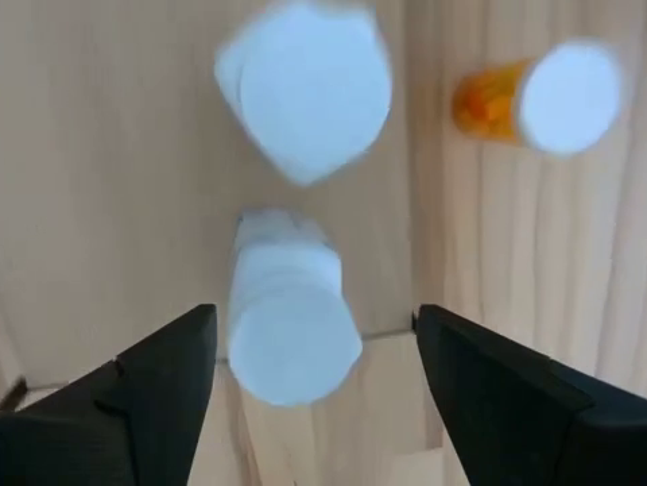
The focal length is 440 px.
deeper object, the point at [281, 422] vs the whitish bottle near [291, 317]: point at [281, 422]
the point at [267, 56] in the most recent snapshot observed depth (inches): 4.2
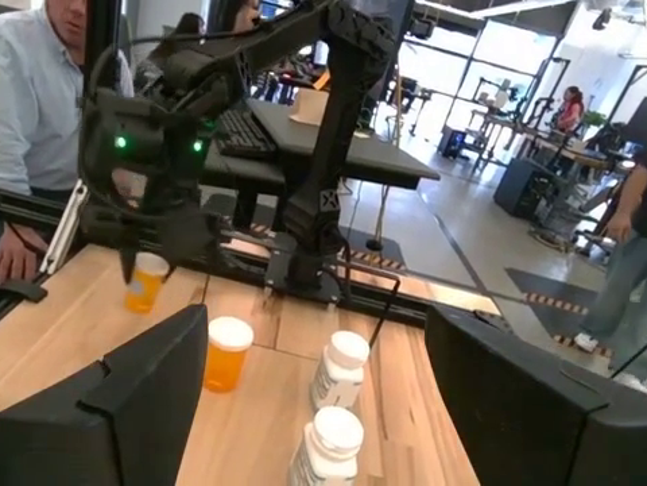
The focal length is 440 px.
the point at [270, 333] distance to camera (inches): 24.6
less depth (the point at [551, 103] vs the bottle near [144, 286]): bottle near [144, 286]
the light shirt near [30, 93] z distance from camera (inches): 29.7
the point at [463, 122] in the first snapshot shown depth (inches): 9.9
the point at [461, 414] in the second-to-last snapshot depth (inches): 3.5
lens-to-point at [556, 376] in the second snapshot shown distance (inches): 2.8
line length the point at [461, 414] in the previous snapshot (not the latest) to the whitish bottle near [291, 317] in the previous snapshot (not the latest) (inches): 1.9
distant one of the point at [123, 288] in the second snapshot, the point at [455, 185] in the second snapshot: point at [455, 185] in the second snapshot
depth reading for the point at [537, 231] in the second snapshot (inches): 196.3
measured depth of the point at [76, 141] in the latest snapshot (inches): 33.5
